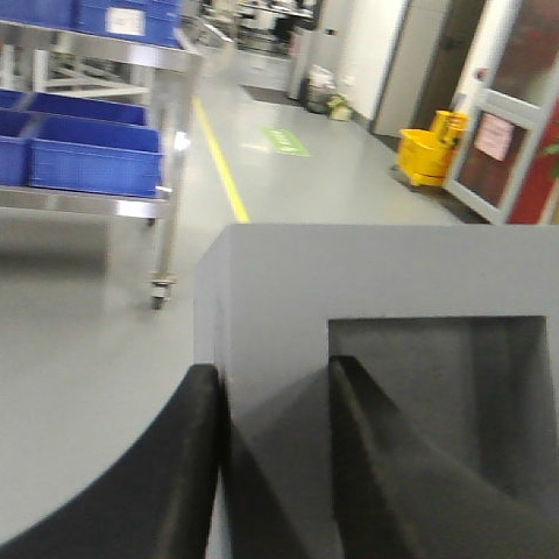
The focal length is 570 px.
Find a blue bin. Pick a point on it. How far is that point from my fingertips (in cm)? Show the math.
Where the fingertips would meet: at (269, 400), depth ≈ 12.0 cm
Blue bin: at (84, 156), depth ≈ 187.5 cm
Forward = object depth - fingertip depth = 187.5 - 12.0 = 175.5 cm
Right of the fingertips ≈ -59.8 cm
Down from the fingertips ≈ -35.5 cm
Distance = √(forward² + right² + down²) = √(175.5² + (-59.8)² + (-35.5)²) = 188.8 cm
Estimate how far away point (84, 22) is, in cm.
178.7
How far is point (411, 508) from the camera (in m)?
0.069
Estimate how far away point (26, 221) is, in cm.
251.0
